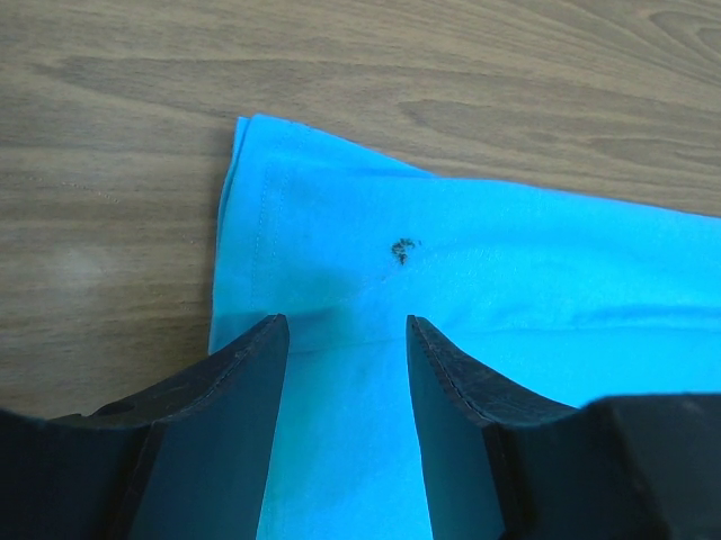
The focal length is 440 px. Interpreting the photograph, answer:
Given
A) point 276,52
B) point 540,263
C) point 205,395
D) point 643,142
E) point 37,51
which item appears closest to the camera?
point 205,395

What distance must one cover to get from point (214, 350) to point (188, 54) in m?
0.100

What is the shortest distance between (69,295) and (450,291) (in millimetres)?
138

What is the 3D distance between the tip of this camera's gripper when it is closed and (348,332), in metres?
0.023

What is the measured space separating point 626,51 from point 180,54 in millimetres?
231

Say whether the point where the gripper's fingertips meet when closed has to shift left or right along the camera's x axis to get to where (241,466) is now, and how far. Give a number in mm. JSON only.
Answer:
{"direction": "left", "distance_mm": 20}

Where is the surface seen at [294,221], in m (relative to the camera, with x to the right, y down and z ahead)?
(-0.025, -0.020, 0.159)

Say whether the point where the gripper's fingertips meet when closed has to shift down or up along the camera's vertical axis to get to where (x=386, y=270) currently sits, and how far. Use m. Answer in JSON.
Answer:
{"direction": "up", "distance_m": 0.019}

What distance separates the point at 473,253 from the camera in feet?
0.624

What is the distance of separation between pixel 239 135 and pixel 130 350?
8.0 centimetres

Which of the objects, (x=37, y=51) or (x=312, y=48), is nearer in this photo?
(x=37, y=51)

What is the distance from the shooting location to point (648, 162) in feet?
0.824

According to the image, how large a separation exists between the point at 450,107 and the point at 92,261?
151mm

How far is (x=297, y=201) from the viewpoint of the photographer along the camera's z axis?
159mm

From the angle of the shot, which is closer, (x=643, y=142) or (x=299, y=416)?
(x=299, y=416)

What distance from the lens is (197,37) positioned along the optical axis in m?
0.147

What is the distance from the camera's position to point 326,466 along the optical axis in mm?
170

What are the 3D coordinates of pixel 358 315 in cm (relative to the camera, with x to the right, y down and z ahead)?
(-0.2, 1.5, 17.3)

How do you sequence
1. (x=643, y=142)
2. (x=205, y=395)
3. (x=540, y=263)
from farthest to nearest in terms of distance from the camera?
(x=643, y=142) → (x=540, y=263) → (x=205, y=395)

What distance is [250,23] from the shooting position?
0.505ft

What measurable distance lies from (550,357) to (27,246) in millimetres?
216

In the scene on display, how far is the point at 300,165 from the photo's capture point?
6.22 inches

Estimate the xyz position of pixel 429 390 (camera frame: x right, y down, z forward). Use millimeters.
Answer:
(15, 26, 98)

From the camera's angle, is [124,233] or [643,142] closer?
[124,233]

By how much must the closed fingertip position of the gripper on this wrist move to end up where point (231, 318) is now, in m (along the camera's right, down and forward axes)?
(-0.040, -0.001, 0.003)

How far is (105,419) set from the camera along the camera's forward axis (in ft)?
0.211

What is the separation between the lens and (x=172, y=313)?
14.8 centimetres
